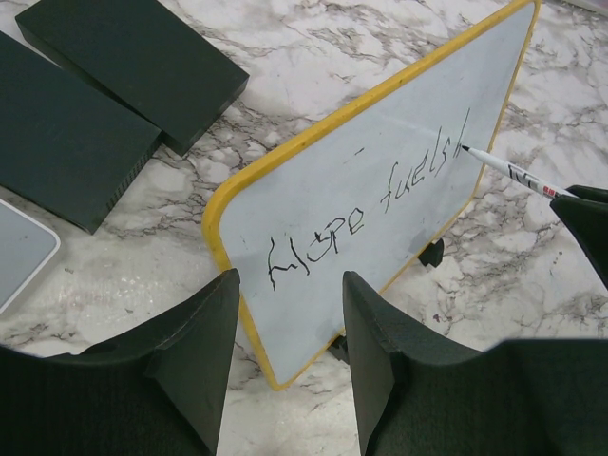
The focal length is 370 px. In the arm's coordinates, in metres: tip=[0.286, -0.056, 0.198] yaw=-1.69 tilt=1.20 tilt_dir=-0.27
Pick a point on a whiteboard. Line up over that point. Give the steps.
Whiteboard: at (357, 194)
Spot straight below the gripper: (259, 296)
Offset right in the picture ≈ 0.053 m
Offset up in the picture ≈ 0.061 m
Picture right, in the arm's axes = (cos(yaw), sin(yaw)) = (cos(-1.69), sin(-1.69)) = (-0.119, -0.993)
Picture up, in the arm's axes = (-sin(yaw), cos(yaw)) = (0.993, -0.119)
Move = offset right * picture right + offset up * picture up = 0.053 * (-0.119, -0.993) + 0.061 * (0.993, -0.119) = (0.054, -0.060) m
Goal = tip + move = (0.286, -0.056) + (0.054, -0.060) = (0.340, -0.116) m
Length of the move = sqrt(0.054^2 + (-0.060)^2) = 0.081 m
Lined up before moving (within 0.02 m)? 0.081 >= 0.02, so no
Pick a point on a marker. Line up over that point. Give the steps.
Marker: at (549, 190)
Spot straight below the gripper: (259, 296)
Offset right in the picture ≈ 0.208 m
Offset up in the picture ≈ 0.083 m
Picture right, in the arm's axes = (cos(yaw), sin(yaw)) = (cos(-1.69), sin(-1.69)) = (-0.119, -0.993)
Picture up, in the arm's axes = (-sin(yaw), cos(yaw)) = (0.993, -0.119)
Move = offset right * picture right + offset up * picture up = 0.208 * (-0.119, -0.993) + 0.083 * (0.993, -0.119) = (0.058, -0.216) m
Goal = tip + move = (0.286, -0.056) + (0.058, -0.216) = (0.344, -0.272) m
Length of the move = sqrt(0.058^2 + (-0.216)^2) = 0.224 m
Lined up before moving (within 0.02 m)? 0.224 >= 0.02, so no
